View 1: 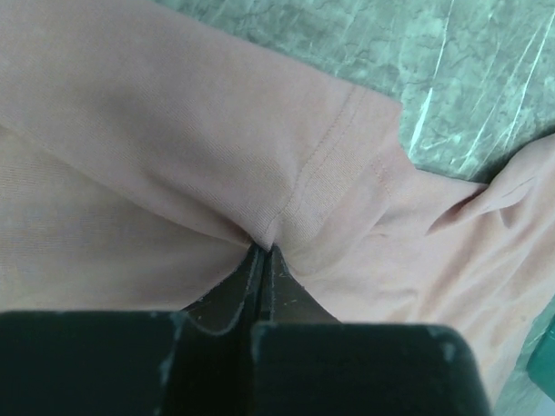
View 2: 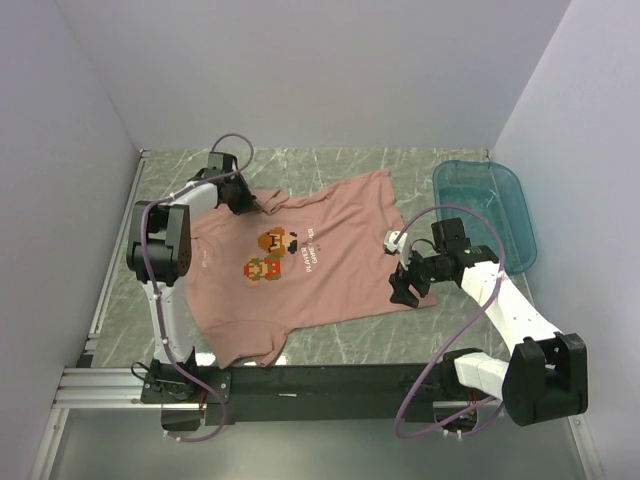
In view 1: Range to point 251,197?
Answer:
148 millimetres
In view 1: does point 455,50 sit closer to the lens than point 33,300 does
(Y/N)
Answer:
N
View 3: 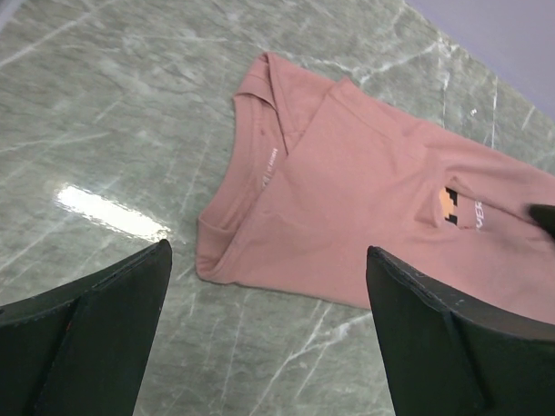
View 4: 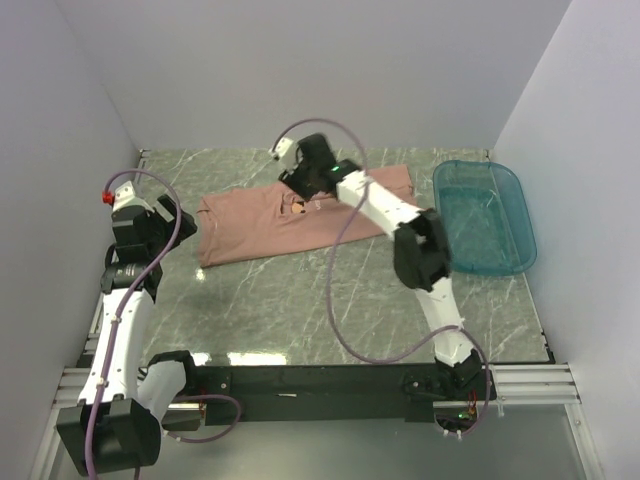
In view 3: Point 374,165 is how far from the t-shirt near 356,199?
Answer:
49 millimetres
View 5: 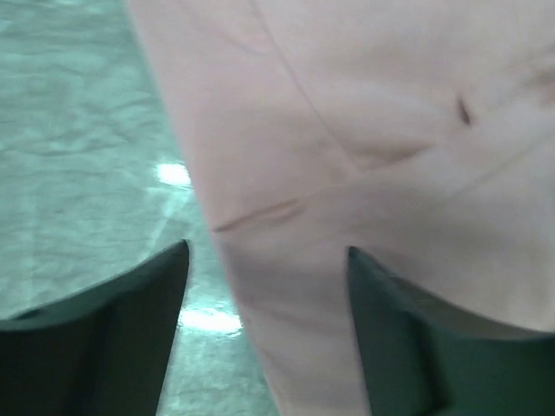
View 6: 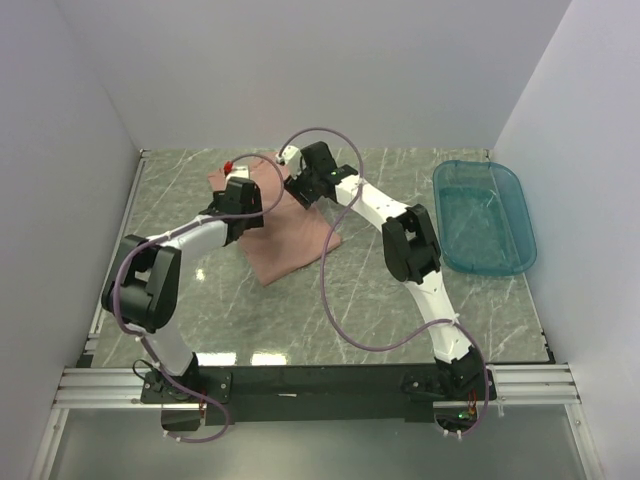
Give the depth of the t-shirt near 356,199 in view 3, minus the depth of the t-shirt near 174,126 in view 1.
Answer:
263 millimetres
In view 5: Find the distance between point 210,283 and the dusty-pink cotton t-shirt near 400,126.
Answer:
144 millimetres
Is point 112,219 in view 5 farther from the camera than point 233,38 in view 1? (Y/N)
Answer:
Y
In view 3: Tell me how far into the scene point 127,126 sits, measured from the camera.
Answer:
317 millimetres
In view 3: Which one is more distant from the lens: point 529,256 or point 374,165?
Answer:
point 529,256
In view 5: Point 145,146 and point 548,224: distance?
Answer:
235 millimetres
